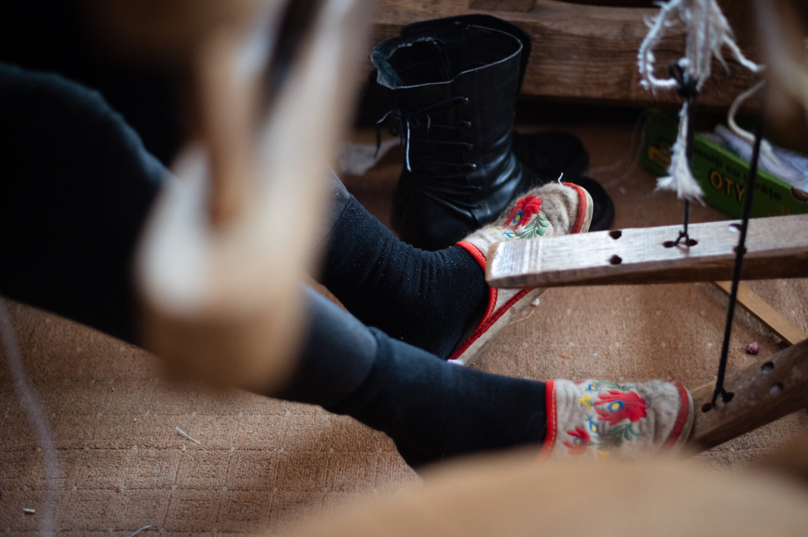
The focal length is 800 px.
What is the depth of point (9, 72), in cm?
51.0
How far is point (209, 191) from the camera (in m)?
0.406
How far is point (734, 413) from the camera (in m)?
0.641
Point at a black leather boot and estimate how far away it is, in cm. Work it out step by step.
Position in the image: (455, 125)
Opposite edges: (455, 17), (455, 240)
Size in pixels = 240 − 17 = 223 px
True size ≈ 28.0 cm
Distance from the camera = focal length × true size / size in pixels = 800 × 28.0 / 223 = 100.4 cm
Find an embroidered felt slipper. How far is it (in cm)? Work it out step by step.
Position in the image: (516, 226)
Opposite edges: (455, 362), (565, 182)
Size in pixels = √((565 − 455)² + (362 − 182)²) = 211 px
True size ≈ 22.2 cm
Distance from the camera = focal length × true size / size in pixels = 800 × 22.2 / 211 = 84.2 cm
